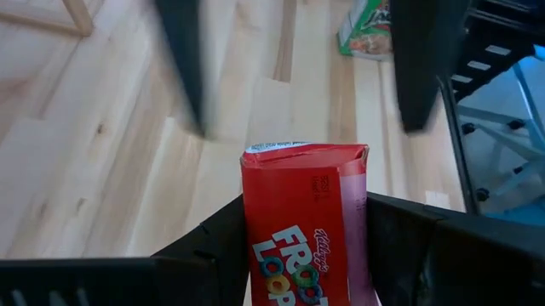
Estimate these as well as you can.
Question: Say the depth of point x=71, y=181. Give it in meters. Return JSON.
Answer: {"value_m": 0.250}

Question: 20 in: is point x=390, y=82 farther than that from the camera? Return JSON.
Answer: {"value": false}

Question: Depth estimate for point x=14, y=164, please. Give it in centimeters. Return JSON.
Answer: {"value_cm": 24.5}

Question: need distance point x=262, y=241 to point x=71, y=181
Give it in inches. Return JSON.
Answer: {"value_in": 9.7}

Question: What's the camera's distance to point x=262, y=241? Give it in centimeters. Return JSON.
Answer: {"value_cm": 8.3}

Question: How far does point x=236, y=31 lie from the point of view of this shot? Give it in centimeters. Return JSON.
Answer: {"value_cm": 36.5}

